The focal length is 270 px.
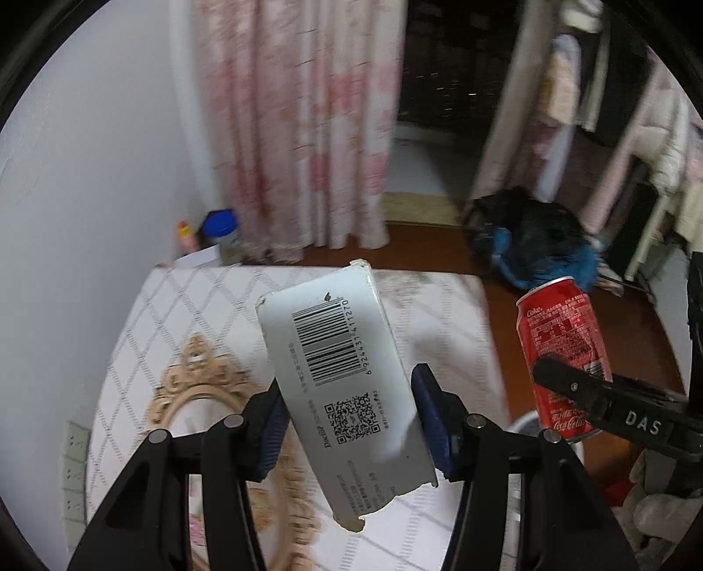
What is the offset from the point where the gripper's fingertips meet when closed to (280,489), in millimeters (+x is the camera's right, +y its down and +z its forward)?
(-74, 159, 85)

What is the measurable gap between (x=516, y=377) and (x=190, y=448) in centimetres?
92.5

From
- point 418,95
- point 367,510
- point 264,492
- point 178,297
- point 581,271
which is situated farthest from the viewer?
point 418,95

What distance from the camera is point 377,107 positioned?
0.66 metres

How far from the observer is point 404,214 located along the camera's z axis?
48.59 inches

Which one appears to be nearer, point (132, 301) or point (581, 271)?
point (132, 301)

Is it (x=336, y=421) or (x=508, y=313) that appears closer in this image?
(x=336, y=421)

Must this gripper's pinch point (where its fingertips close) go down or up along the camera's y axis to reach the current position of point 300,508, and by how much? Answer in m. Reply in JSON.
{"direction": "down", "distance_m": 0.175}

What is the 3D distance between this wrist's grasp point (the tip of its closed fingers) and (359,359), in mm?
38

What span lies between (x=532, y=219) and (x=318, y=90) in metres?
0.84

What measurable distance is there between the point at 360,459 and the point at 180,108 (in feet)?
3.71

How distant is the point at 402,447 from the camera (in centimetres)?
8.7

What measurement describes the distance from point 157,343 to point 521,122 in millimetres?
1161

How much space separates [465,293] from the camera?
38.6 centimetres

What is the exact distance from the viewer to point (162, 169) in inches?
25.77

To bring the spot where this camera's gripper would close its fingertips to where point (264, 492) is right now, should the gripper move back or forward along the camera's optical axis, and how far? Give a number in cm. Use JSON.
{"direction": "forward", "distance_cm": 8.1}

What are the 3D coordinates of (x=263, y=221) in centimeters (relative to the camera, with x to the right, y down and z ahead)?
(-31.3, -26.7, 87.5)

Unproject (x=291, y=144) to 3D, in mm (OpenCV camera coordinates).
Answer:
(-183, -447, 679)

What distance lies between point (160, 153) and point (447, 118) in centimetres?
221.8

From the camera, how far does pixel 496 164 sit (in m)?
0.88

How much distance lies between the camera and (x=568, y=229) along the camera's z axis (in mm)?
758

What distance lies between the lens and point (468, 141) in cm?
195.6

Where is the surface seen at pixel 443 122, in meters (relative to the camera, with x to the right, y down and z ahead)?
(0.788, -1.546, 1.922)

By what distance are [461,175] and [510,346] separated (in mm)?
1290

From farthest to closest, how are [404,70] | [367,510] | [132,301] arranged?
[404,70]
[132,301]
[367,510]

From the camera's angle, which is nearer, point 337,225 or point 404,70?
point 337,225

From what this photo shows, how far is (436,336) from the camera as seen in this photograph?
33.8 cm
